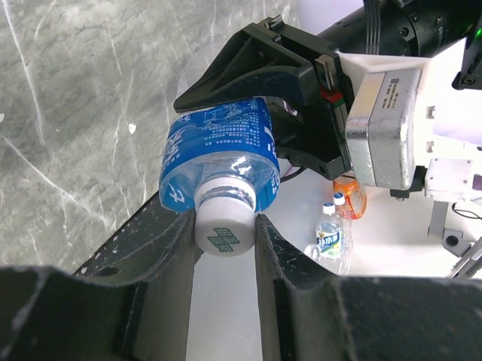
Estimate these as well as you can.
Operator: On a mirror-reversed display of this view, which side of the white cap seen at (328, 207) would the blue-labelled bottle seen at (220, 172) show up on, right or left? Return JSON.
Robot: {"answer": "right"}
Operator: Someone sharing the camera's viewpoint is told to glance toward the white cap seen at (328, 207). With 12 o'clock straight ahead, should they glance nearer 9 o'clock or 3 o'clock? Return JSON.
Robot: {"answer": "3 o'clock"}
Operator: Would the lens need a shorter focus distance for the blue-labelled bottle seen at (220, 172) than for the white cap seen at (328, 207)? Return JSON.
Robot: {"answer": "yes"}
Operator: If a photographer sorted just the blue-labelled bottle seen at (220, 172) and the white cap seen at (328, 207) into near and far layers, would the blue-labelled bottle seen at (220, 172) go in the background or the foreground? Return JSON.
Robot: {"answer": "the foreground"}
